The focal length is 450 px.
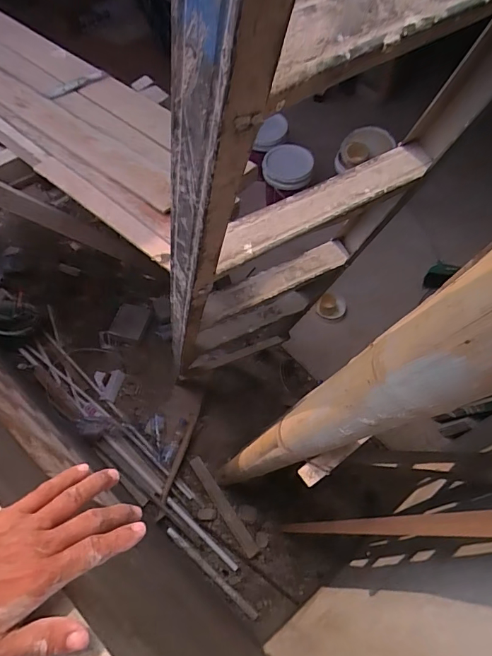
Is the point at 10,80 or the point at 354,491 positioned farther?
the point at 354,491

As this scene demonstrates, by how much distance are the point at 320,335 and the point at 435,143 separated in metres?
1.578

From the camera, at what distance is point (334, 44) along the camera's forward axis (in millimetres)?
345

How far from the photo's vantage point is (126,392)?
6.880 ft

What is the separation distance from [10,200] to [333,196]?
85.1cm

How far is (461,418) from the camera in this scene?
1791mm

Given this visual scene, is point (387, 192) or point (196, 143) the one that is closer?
point (196, 143)

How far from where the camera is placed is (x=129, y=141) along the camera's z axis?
3.407 feet

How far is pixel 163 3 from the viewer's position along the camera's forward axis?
2.126 metres

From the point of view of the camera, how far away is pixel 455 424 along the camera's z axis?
1813 millimetres

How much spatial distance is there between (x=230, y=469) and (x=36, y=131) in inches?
45.58

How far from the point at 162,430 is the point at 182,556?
19.99 inches

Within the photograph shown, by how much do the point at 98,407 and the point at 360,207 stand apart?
5.389 feet

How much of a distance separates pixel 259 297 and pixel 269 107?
748mm

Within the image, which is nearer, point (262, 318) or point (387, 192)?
point (387, 192)

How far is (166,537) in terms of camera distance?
5.881 ft

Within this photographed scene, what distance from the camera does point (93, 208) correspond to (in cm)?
92.7

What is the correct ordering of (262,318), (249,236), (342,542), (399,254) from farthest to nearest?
(399,254) > (342,542) > (262,318) > (249,236)

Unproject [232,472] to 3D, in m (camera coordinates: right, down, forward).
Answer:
(-0.046, 0.483, 1.497)

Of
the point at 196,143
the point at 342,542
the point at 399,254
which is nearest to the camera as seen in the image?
the point at 196,143

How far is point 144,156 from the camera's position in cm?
100.6

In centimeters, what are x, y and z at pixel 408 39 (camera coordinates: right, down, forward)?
(13.4, -23.8, 37.1)

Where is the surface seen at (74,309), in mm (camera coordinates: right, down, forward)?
(-866, -91, 2264)
